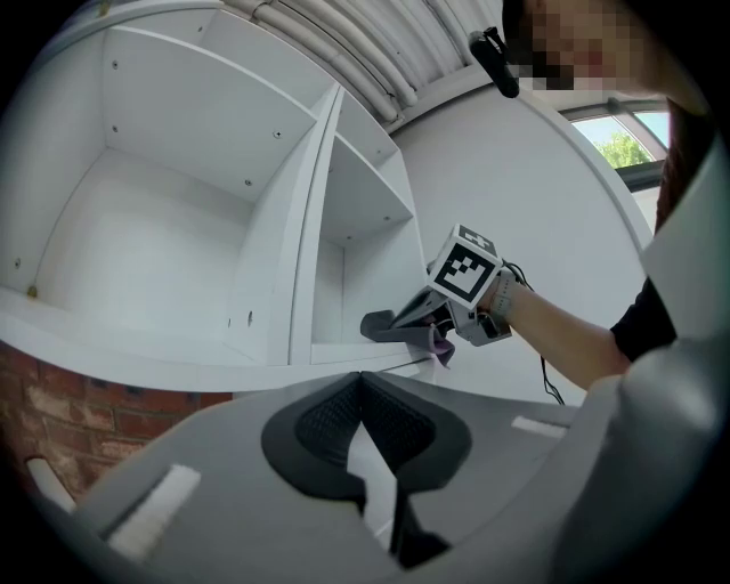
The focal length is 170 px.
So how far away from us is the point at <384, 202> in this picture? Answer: ~35.6 centimetres.
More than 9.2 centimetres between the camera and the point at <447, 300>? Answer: Yes.
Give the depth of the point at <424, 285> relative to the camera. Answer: ~34.6 centimetres.
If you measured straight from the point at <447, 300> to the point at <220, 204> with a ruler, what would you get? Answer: ~44.8 centimetres.
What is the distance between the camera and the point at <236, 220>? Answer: ~30.0 centimetres.
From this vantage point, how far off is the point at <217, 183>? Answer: ~25.7 centimetres.
